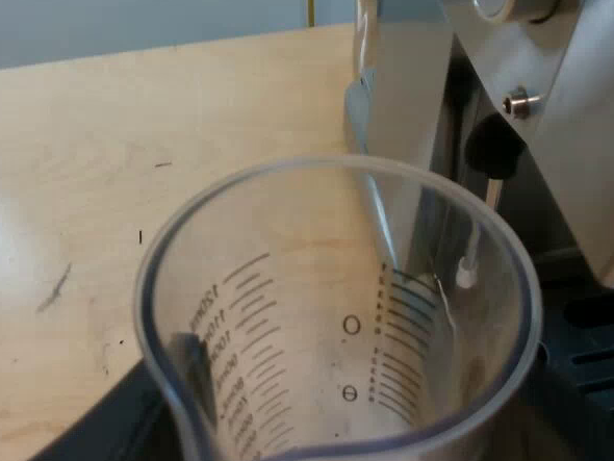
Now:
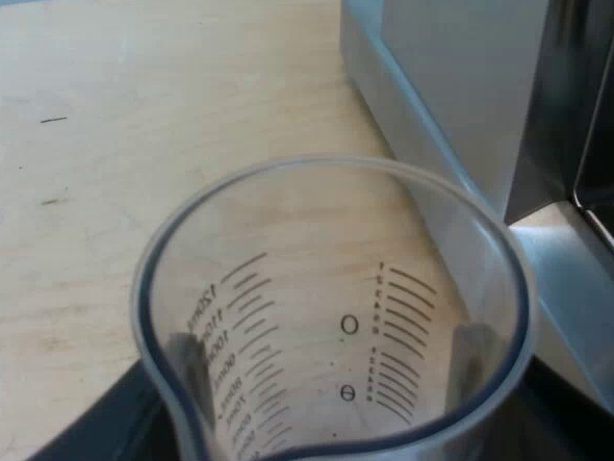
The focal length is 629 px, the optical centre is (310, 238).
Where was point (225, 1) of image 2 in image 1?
[267, 59]
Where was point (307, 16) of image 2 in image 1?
[324, 78]
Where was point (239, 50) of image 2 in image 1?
[278, 109]
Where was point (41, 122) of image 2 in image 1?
[155, 166]
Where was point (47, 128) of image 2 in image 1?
[159, 171]
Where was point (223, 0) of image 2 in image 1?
[266, 58]
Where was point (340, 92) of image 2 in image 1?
[343, 151]
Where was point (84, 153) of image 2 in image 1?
[185, 193]
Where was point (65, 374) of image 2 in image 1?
hidden
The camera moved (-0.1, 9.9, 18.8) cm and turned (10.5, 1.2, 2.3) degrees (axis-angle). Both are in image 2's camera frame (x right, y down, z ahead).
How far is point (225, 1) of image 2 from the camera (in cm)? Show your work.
Match in image 1: (267, 59)
Lens distortion: small
With the camera's turn undone = (267, 59) rotated by (-10.5, -1.2, -2.3) degrees = (251, 181)
Parallax in y = 181 − 1 = 180 px
Pixels from centre = 181 − 238 = -57 px
Depth = (focal length × move down − pixels from centre × move ahead) / parallax = (629 × 9.9 − (-57) × 18.8) / 180 = (6227.1 − (-1071.6)) / 180 = 7298.7 / 180 = 40.5 cm
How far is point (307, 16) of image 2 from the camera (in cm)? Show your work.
Match in image 1: (324, 78)
Lens distortion: small
With the camera's turn undone = (324, 78) rotated by (-10.5, -1.2, -2.3) degrees = (307, 196)
Parallax in y = 196 − 16 = 180 px
Pixels from centre = 196 − 238 = -42 px
Depth = (focal length × move down − pixels from centre × move ahead) / parallax = (629 × 9.9 − (-42) × 18.8) / 180 = (6227.1 − (-789.6)) / 180 = 7016.7 / 180 = 39.0 cm
